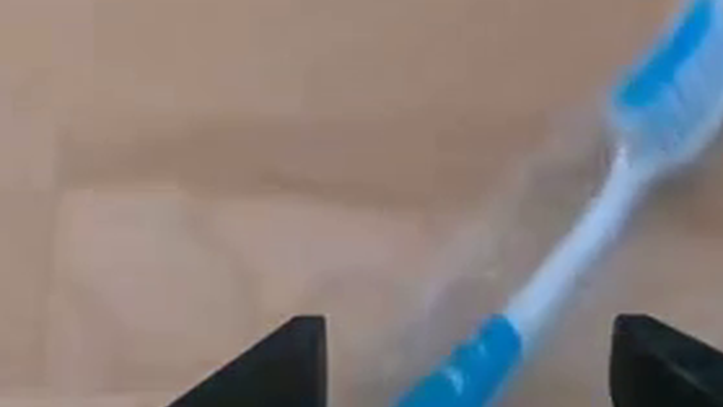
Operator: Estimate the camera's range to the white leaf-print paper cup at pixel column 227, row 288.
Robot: I don't see a white leaf-print paper cup.
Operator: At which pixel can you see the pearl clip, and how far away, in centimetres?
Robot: I can't find the pearl clip in this picture.
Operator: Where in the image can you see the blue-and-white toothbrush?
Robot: column 553, row 289
